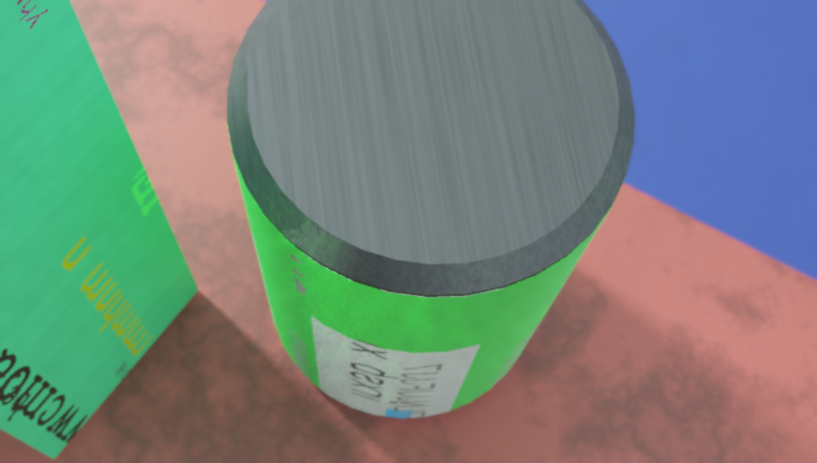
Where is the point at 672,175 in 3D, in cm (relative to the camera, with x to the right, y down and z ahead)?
(32.5, -6.9, 118.6)

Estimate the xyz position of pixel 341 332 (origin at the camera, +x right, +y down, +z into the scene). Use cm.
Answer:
(-1.3, 2.0, 19.3)

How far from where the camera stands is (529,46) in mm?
175

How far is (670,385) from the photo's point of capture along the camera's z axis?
0.27 metres

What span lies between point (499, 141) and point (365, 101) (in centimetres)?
2.4

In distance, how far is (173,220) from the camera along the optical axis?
0.28m

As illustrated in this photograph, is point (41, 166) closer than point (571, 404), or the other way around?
point (41, 166)

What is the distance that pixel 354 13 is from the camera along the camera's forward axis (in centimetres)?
17.6

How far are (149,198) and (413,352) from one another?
0.218ft

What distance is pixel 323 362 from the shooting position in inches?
8.85

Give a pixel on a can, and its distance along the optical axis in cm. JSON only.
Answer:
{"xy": [423, 182], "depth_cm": 16.4}

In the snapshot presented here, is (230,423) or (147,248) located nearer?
(147,248)

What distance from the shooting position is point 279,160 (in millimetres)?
164

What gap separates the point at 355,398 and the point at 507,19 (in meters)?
0.11

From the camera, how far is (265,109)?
16.7cm

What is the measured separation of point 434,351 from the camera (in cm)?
19.3

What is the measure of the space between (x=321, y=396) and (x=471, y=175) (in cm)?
11.4
